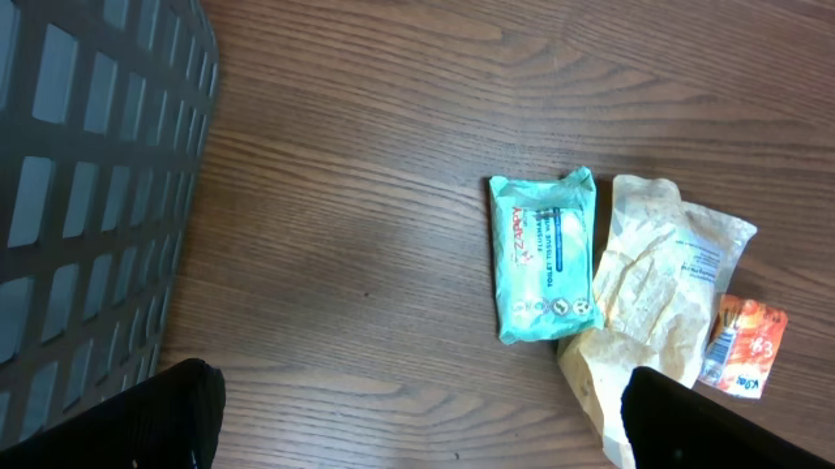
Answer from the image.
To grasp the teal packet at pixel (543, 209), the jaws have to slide right.
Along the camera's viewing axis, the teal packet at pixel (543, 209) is 12.0 in out.
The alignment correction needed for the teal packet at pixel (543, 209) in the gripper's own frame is 3.5 in to the right and 1.8 in down.
